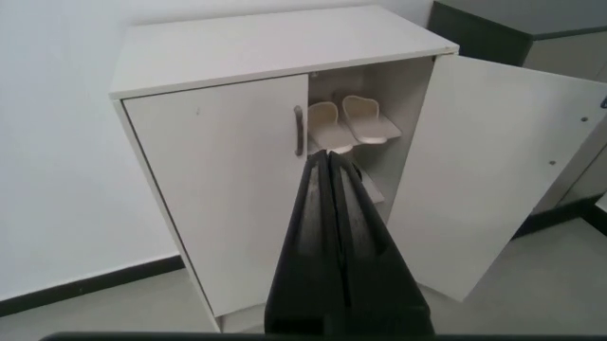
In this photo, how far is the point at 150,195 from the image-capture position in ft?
2.498

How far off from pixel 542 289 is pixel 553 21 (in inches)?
32.03

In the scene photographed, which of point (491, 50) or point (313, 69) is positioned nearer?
point (313, 69)

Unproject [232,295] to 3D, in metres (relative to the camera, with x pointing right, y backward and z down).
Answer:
(-0.154, -0.689, 0.265)

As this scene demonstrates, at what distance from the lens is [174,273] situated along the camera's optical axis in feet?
3.153

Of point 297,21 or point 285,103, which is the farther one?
point 297,21

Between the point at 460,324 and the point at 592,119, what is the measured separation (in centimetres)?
68.0

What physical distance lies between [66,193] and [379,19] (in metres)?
0.746

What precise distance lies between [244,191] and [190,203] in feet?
0.271

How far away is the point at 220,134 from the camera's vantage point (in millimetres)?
411

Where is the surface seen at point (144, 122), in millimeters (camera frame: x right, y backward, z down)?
(-185, -364, -62)

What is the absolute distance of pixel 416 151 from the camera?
0.573 metres

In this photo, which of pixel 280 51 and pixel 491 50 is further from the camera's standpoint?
pixel 491 50

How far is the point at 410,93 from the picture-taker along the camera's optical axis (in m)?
0.564

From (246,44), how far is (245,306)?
0.590 meters

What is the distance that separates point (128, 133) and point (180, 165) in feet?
0.255

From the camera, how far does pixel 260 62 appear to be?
39.2cm

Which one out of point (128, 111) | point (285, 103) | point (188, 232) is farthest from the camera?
point (188, 232)

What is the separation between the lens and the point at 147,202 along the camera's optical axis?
77.3 centimetres

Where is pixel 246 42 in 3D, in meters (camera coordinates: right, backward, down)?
(-0.081, -0.446, -0.192)

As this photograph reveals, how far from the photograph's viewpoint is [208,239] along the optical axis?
536mm

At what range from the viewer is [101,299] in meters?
0.898

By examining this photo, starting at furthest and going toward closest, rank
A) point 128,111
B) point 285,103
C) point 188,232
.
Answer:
point 188,232, point 285,103, point 128,111
